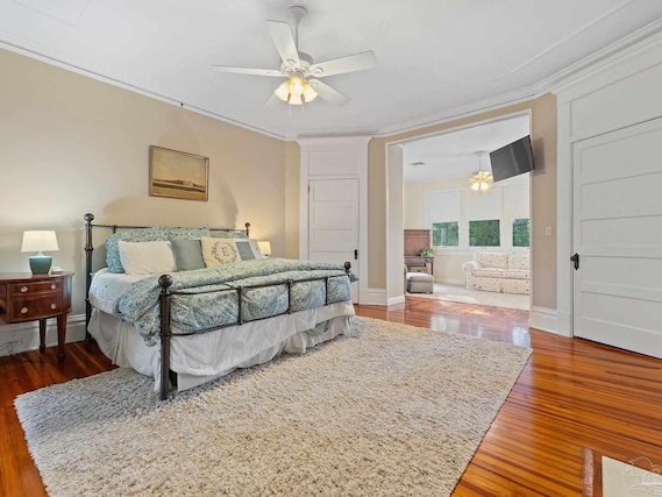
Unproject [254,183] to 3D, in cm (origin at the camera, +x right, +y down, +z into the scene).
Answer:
(-125, -106, 520)

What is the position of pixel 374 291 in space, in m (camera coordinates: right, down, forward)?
(0.72, 0.73, 5.53)

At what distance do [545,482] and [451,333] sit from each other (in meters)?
2.37

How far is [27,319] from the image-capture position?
2.54 m

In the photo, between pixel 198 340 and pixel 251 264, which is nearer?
pixel 198 340

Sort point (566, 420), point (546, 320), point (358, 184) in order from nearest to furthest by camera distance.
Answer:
point (566, 420) < point (546, 320) < point (358, 184)

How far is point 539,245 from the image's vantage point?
4125 millimetres

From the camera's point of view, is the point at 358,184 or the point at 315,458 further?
the point at 358,184

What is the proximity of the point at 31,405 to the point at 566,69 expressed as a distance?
5619mm

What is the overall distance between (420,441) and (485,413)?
0.56m

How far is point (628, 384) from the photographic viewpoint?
8.28 feet

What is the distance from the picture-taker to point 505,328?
409cm

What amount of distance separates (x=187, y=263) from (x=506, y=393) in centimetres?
314

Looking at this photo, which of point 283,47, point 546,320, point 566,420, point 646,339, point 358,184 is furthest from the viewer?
point 358,184

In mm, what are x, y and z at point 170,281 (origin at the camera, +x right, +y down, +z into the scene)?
(-1020, 206, 2010)

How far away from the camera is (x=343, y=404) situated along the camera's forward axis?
6.82ft

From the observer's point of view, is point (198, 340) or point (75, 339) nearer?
point (198, 340)

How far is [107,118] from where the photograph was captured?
140 inches

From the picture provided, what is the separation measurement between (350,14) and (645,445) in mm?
3463

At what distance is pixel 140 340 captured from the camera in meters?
2.39

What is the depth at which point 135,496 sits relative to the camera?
50.4 inches

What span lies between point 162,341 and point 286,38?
2325mm

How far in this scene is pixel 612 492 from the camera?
55.5 inches
